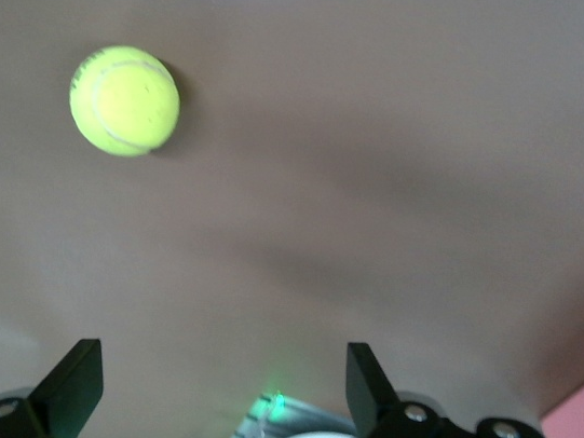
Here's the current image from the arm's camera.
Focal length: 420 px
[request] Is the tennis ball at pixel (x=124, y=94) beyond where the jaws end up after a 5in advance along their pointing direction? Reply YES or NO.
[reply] NO.
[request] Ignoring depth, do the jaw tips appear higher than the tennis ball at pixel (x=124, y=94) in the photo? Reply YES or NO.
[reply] NO.
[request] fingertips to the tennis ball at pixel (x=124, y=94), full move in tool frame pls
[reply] You'd move 6cm left, 11cm up and 9cm forward.
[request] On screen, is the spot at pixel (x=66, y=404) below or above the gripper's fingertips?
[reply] In the image, the spot at pixel (x=66, y=404) is below the gripper's fingertips.
